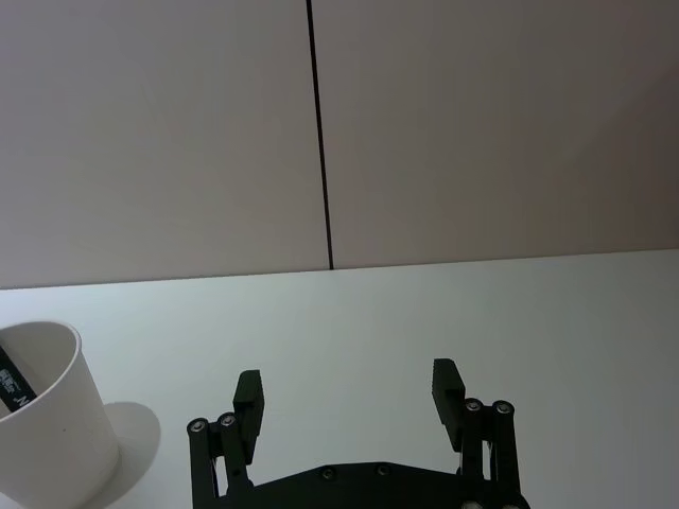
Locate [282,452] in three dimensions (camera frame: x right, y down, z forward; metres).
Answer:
(-0.042, 0.153, 0.322)

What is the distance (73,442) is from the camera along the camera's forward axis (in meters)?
0.266

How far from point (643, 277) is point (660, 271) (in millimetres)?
23

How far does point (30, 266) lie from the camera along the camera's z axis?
50.9cm

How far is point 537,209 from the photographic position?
454mm

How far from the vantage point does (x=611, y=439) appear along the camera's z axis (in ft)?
1.032

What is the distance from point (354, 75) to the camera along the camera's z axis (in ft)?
1.230

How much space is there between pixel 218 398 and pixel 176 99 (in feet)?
0.905

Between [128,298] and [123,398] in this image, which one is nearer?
[123,398]

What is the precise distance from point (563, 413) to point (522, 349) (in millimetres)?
66

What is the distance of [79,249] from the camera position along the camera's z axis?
494 mm

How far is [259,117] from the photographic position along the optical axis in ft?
1.307

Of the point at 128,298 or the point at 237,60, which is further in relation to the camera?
the point at 128,298

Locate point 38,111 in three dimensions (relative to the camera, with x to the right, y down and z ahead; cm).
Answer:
(-28.8, -13.8, 39.9)

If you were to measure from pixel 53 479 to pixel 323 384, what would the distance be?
20.1 cm

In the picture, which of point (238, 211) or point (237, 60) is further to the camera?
point (238, 211)

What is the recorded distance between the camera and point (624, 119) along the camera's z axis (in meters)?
0.395

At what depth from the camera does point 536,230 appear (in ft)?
1.545

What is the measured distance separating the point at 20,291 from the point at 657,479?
2.112 ft

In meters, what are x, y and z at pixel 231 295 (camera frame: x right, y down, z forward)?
(-0.119, 0.045, 0.469)

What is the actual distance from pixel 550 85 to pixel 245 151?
0.293 metres
